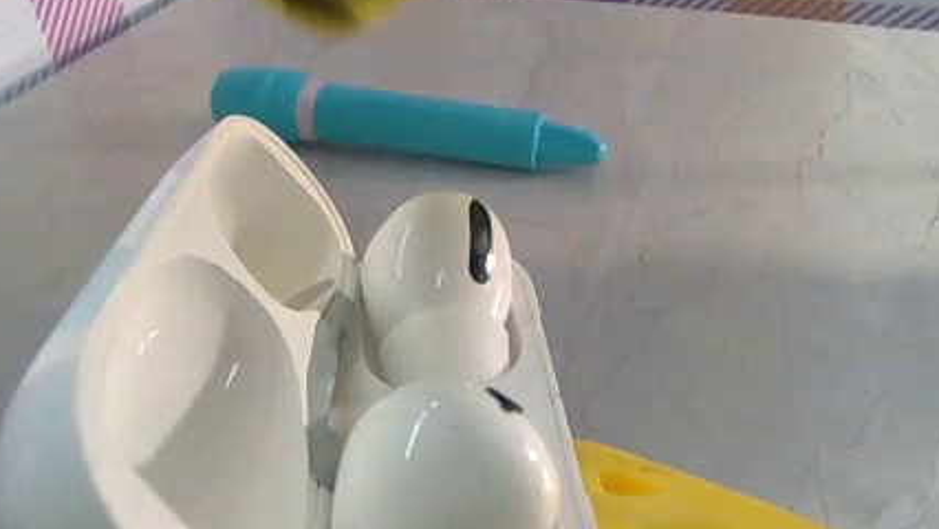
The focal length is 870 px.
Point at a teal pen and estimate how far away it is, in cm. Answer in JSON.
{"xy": [406, 120], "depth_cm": 48.9}
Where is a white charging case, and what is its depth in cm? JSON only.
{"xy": [228, 448], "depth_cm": 6.0}
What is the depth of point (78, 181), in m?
0.52
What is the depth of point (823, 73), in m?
0.56
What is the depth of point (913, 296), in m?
0.38
